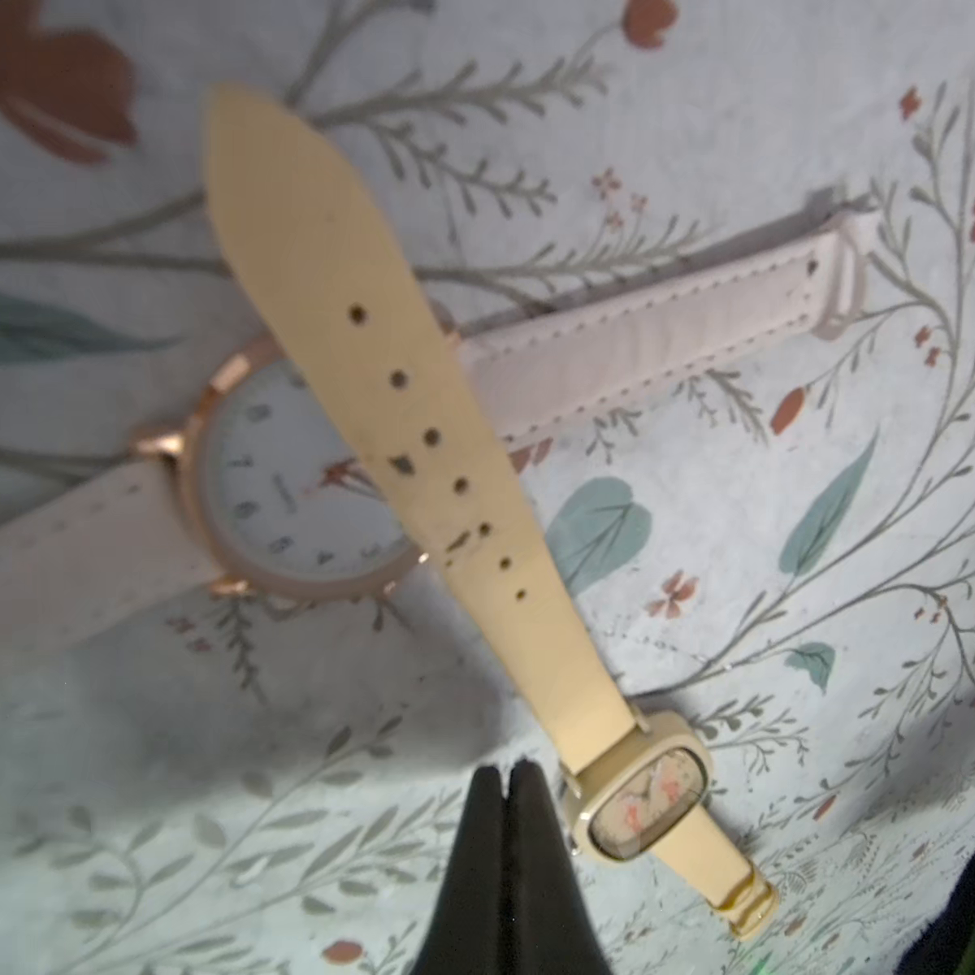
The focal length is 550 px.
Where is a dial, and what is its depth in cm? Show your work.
Location: (658, 797)
Edges: (599, 849), (697, 761)
Span in pixels = √((697 - 599)² + (849 - 761)²) = 132 px
Actual span ≈ 2.8 cm
Distance = focal length · actual span / span in pixels = 550 · 2.8 / 132 = 11.7 cm
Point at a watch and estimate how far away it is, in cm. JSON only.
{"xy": [404, 383], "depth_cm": 6.8}
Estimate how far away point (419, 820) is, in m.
0.10
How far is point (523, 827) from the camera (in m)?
0.08
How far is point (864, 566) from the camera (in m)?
0.13
